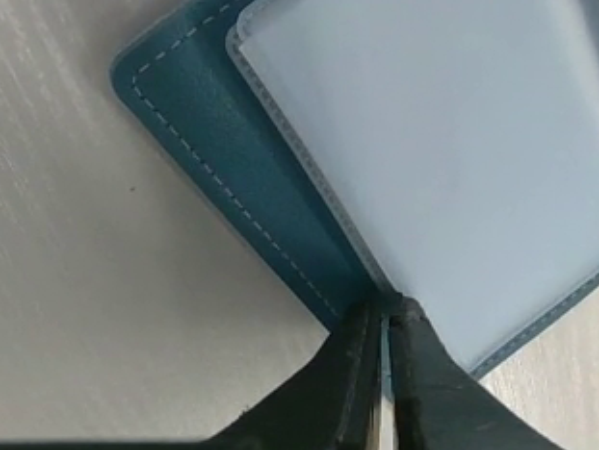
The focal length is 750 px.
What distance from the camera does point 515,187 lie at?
14.4 centimetres

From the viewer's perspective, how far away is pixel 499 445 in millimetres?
76

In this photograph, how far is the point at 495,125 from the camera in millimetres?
137

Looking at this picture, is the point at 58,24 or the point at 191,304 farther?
the point at 191,304

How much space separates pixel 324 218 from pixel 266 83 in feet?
0.09

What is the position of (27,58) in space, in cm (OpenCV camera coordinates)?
(-3.9, -2.4, 11.4)

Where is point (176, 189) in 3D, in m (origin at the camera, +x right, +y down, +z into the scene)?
(-0.020, -0.006, 0.130)

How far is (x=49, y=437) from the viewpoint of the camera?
0.14 m

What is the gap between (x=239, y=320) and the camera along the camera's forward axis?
14.4 cm

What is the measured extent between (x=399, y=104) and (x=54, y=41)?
5.6 cm

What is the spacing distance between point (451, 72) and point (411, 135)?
0.043ft

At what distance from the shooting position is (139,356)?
140 millimetres

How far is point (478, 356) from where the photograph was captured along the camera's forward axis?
16.2 centimetres

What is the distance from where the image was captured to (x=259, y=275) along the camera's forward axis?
0.14m

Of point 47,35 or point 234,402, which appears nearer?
point 47,35

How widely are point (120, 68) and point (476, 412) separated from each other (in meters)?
0.07

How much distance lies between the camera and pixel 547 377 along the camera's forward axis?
0.589 ft

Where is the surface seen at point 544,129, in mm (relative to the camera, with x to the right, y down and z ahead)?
(47, -18, 141)

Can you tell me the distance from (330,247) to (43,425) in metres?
0.06
